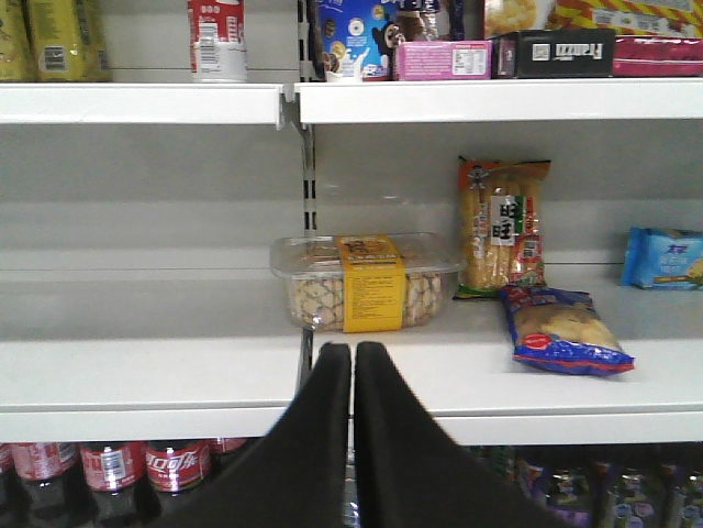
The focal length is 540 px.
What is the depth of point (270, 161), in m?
0.79
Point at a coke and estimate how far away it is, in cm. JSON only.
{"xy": [113, 464], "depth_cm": 67.6}
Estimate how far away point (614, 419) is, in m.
0.51
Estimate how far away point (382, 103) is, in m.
0.42
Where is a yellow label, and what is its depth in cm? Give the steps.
Location: (371, 263)
Opposite edges: (344, 285), (404, 280)
Size in pixels = √((404 - 344)² + (285 - 280)²) = 60 px
Physical size ≈ 7.0 cm
Depth = focal length × physical size / size in pixels = 540 × 7.0 / 60 = 63.0 cm
